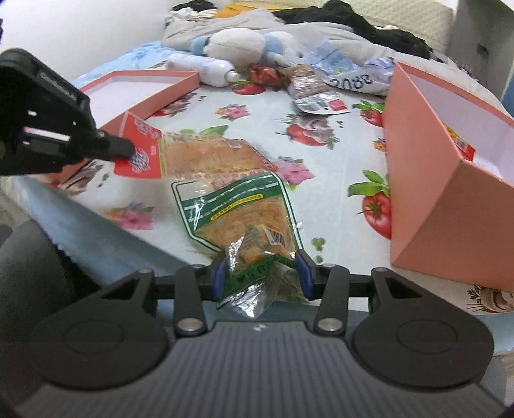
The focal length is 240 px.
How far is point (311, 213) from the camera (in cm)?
23.0
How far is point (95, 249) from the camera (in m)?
0.208
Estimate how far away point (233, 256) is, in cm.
14.0
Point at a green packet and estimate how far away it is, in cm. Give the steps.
Pixel: (241, 213)
Edges: (195, 241), (291, 205)
Size in the image = √((291 - 195)² + (241 - 205)²) = 103 px
True size ≈ 7.7 cm
Depth = focal length × true size / size in the image = 240 × 7.7 / 103 = 17.9 cm
